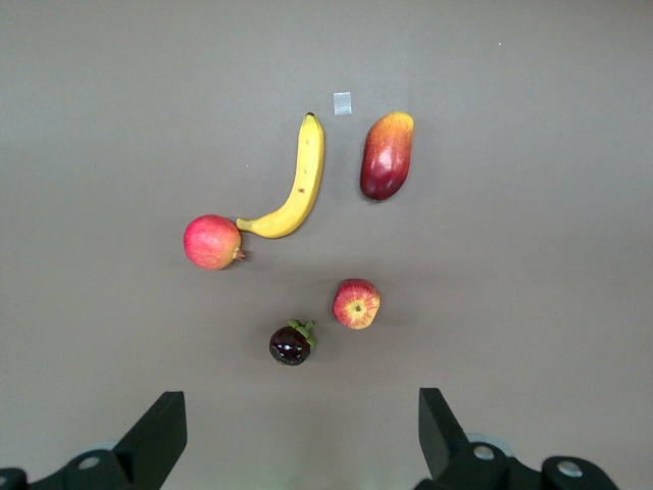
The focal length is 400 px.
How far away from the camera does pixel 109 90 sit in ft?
1.842

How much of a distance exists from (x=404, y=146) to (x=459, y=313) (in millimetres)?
270

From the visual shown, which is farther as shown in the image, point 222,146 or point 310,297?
point 310,297

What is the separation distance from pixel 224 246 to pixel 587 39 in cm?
56.6

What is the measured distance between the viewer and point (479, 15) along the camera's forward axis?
529 millimetres

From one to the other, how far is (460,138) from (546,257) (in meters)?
0.220

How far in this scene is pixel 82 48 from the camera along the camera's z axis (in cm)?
55.2

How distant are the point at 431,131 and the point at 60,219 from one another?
1.866 feet

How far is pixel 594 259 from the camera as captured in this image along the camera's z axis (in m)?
0.584

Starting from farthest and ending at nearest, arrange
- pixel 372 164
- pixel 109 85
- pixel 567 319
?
pixel 567 319 > pixel 109 85 > pixel 372 164

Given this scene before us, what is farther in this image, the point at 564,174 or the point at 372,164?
the point at 564,174

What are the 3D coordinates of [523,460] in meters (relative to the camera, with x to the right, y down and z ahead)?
(0.323, 0.351, 0.650)

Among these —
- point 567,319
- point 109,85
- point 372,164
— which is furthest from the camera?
point 567,319

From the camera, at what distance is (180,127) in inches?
22.37

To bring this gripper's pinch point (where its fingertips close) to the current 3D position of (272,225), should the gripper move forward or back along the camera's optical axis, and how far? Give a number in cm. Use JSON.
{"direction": "forward", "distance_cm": 39.3}

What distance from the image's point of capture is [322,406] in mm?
643

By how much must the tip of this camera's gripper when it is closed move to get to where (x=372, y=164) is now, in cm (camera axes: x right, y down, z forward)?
(6.7, -17.3, 35.6)

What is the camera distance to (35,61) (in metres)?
0.557

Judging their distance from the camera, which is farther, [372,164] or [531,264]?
[531,264]

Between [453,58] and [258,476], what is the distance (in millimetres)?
725

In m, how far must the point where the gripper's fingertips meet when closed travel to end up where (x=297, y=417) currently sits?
0.531

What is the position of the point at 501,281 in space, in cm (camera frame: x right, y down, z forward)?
(25.9, 4.8, 59.5)

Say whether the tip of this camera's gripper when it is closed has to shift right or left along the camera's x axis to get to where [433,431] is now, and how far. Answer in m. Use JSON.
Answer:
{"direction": "right", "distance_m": 0.044}

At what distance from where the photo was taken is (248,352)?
63.0 centimetres

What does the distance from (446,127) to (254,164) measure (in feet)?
0.917

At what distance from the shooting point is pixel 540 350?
61.3cm

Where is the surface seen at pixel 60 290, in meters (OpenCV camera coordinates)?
(-0.425, 0.065, 0.619)
